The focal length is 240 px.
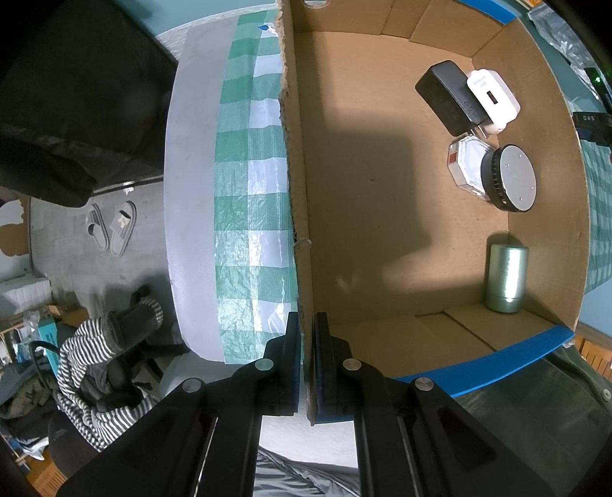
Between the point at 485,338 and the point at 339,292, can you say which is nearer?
the point at 485,338

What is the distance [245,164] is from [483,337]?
233 millimetres

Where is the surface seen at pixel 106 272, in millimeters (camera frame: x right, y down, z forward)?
(-1081, 79, 942)

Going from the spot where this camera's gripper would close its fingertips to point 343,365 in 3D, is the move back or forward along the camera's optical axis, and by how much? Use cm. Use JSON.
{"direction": "back", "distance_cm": 5.1}

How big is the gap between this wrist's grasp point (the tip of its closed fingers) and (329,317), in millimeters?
67

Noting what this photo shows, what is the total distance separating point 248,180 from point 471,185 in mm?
193

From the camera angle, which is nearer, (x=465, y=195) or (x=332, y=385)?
(x=332, y=385)

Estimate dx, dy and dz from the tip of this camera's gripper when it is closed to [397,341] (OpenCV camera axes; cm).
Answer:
(6.6, 2.5, 2.0)

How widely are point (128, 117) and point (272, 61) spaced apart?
563mm

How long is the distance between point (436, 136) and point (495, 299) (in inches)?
6.38

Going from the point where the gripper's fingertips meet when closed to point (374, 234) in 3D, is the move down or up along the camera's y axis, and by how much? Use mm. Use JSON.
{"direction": "up", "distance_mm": 53}

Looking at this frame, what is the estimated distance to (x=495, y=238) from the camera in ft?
0.593

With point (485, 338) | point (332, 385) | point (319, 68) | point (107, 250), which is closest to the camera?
point (332, 385)

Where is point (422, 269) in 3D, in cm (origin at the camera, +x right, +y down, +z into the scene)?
(10.3, 1.0, 18.7)

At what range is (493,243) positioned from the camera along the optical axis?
18.2cm

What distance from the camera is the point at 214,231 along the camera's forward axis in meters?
0.190

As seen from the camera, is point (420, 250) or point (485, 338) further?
point (420, 250)

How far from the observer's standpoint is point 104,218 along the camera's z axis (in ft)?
2.918

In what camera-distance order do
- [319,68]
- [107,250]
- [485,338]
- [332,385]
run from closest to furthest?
[332,385] < [485,338] < [319,68] < [107,250]

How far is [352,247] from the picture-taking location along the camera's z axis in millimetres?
186

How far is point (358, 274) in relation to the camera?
0.620 ft

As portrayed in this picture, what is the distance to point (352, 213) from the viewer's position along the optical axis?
0.183 m

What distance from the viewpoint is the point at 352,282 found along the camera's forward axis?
190 mm

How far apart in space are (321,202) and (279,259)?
0.057 meters

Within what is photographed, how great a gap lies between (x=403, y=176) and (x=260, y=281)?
0.496 feet

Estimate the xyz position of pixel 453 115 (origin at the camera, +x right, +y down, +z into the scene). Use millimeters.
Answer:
(131, -125, 147)

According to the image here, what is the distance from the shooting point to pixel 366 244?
0.186m
